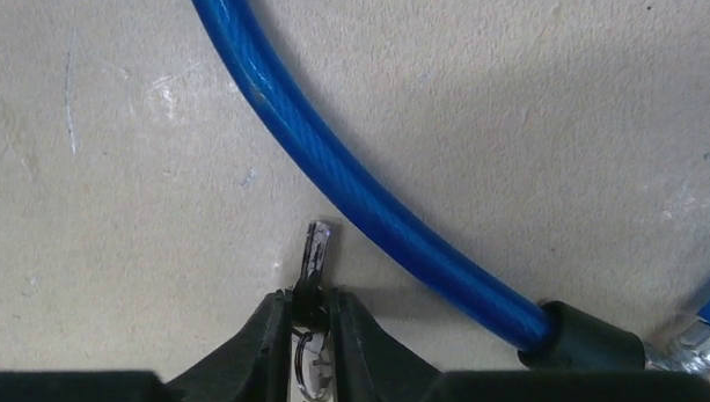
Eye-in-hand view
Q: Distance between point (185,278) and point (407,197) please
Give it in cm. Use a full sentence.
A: The distance separating point (185,278) and point (407,197) is roughly 7.5cm.
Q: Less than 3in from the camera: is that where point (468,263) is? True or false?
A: False
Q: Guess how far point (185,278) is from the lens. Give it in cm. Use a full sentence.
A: Looking through the camera, point (185,278) is about 15.7cm away.
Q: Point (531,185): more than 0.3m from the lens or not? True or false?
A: False
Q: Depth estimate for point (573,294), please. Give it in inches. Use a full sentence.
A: The camera sees point (573,294) at a depth of 5.6in.
